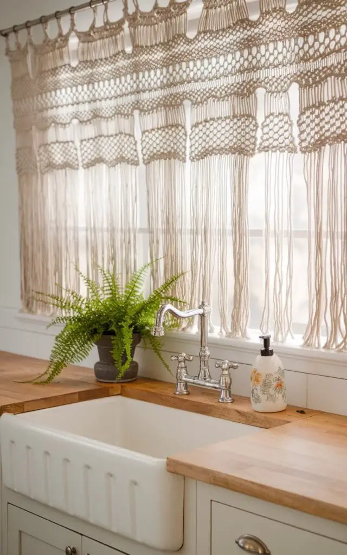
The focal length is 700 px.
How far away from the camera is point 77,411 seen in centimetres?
228

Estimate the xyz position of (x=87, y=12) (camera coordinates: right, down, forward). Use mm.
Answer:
(-329, -1017, 2678)

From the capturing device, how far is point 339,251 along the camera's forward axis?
1.98m

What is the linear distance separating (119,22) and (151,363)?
1239 mm

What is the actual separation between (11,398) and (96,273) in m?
0.67

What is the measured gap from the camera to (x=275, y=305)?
2.14 metres

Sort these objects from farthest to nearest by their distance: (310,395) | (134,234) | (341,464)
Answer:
(134,234) → (310,395) → (341,464)

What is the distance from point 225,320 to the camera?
2285 mm

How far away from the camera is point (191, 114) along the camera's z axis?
231 cm

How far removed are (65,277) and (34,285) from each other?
22 centimetres

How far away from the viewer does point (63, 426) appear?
88.3 inches

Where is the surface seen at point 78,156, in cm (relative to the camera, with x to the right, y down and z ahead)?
(-37, -48, 275)

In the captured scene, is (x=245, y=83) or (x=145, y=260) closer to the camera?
(x=245, y=83)

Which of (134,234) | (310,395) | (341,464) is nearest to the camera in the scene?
(341,464)

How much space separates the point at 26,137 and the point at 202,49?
3.20 feet

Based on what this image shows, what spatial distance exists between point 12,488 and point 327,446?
903 millimetres

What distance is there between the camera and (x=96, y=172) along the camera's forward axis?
2664mm

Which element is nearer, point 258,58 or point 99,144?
point 258,58

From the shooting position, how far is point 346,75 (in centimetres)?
191

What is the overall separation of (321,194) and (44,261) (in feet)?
4.33

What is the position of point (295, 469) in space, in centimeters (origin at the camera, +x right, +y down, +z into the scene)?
(26, 42, 152)

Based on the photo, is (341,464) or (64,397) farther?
(64,397)

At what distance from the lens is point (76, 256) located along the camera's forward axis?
2.77 m
